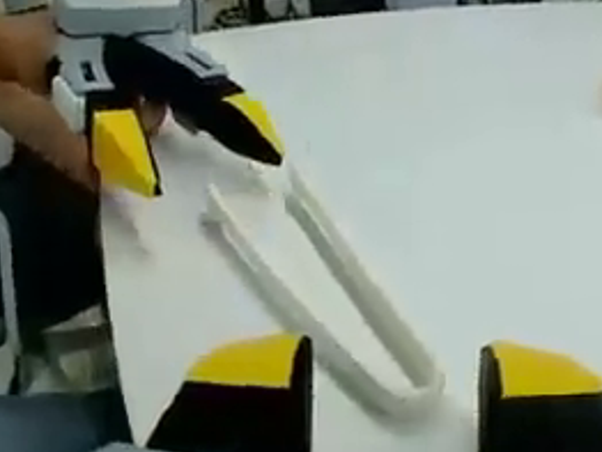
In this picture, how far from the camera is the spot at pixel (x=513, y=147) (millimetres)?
283 millimetres.

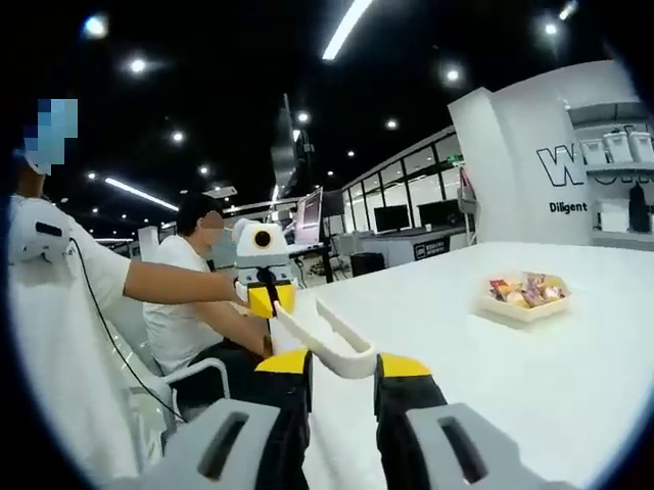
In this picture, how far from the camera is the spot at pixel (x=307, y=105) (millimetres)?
2418 millimetres.

